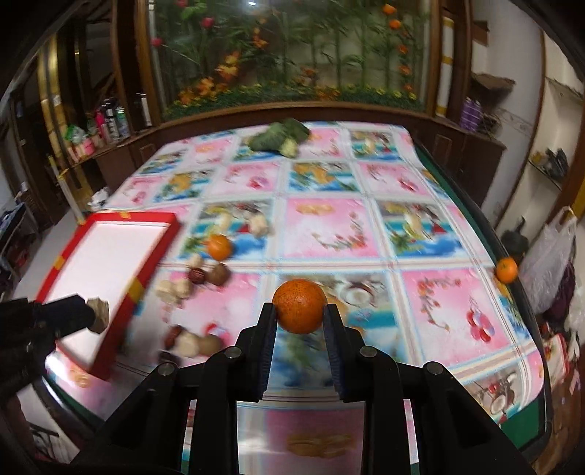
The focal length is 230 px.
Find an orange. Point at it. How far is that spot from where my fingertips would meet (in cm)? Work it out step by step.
Where the fingertips would meet: at (299, 312), depth ≈ 12.9 cm
Orange: at (299, 300), depth ≈ 12.3 cm
Forward = object depth - fingertip depth = 12.3 - 12.9 = -0.6 cm
Right of the fingertips ≈ 0.0 cm
Down from the fingertips ≈ -0.9 cm
Total distance = √(forward² + right² + down²) = √((-0.6)² + 0.0² + (-0.9)²) = 1.1 cm
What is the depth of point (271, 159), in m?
0.472
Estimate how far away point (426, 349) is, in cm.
17.8
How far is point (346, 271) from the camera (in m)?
0.254
